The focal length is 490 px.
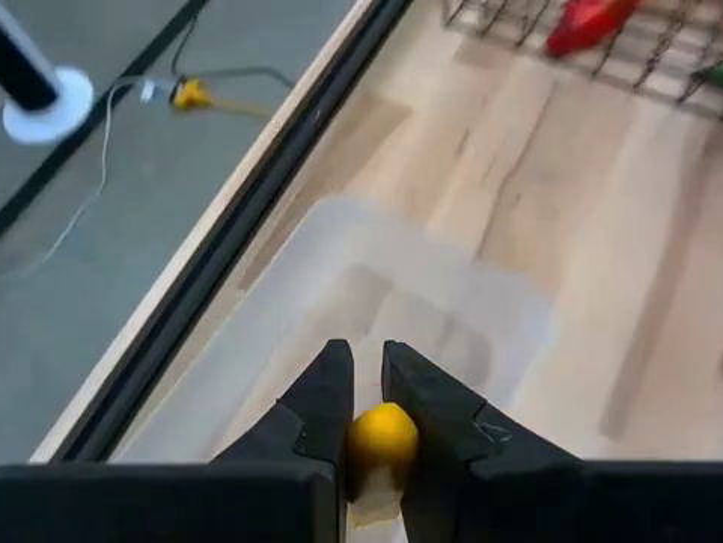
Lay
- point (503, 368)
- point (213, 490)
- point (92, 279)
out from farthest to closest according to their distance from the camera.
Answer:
point (92, 279) → point (503, 368) → point (213, 490)

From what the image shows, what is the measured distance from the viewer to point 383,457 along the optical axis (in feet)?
0.248

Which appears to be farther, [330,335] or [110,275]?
[110,275]

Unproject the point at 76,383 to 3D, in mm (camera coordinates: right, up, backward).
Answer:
(-690, -271, -1120)

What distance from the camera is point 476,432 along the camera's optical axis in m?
0.066

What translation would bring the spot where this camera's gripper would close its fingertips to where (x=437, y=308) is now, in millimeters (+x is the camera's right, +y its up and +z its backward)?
(43, -2, -184)

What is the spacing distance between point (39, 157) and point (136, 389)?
1.456m

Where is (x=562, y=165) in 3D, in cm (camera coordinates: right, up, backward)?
(13.0, 6.9, -32.8)

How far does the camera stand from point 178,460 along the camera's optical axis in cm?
25.7

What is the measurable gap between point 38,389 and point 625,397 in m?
1.273

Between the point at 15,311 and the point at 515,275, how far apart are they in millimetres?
1344

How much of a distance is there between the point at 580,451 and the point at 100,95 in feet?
5.456

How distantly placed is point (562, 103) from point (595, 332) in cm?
16.3

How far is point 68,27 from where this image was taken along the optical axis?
63.33 inches

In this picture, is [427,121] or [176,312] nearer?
[176,312]

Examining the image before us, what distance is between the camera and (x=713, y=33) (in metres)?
0.360

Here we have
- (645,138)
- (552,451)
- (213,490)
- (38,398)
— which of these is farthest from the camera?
(38,398)

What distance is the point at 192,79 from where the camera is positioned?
4.763ft

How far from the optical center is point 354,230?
0.316 metres

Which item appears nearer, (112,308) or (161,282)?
(161,282)

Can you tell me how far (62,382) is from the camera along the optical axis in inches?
44.13

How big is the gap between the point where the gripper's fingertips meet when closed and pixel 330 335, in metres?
0.182

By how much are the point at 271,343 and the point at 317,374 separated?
8.14 inches

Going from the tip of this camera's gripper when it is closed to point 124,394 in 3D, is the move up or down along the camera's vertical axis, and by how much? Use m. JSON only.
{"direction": "down", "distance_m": 0.049}

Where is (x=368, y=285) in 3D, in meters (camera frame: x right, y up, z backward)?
(0.003, -0.009, -0.301)

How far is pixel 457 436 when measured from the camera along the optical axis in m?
0.065

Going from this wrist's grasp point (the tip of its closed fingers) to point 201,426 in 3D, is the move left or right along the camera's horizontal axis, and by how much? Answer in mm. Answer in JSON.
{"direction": "left", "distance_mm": 90}
